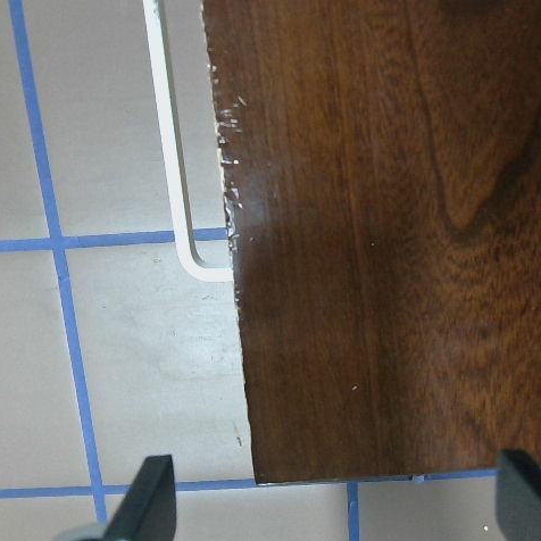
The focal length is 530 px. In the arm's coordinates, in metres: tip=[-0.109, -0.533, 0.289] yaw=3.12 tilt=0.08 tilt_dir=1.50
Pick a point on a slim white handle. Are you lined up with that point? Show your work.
Slim white handle: at (157, 36)
Going straight down, the gripper lands at: (319, 364)
Gap right in the image ≈ -0.076 m
Gap up in the image ≈ 0.155 m
Image right, in the arm's axes = (cos(yaw), sin(yaw)) = (cos(3.12), sin(3.12)) = (-1.000, 0.022)
Image up, in the arm's axes = (-sin(yaw), cos(yaw)) = (-0.022, -1.000)
Move = gap right × image right + gap up × image up = -0.076 × (-1.000, 0.022) + 0.155 × (-0.022, -1.000) = (0.073, -0.157) m
Goal = tip + move = (-0.109, -0.533) + (0.073, -0.157) = (-0.036, -0.690) m
Distance to move = √(0.073² + (-0.157)²) = 0.173 m
Lined up (within 0.02 m)? 0.173 ≥ 0.02, so no
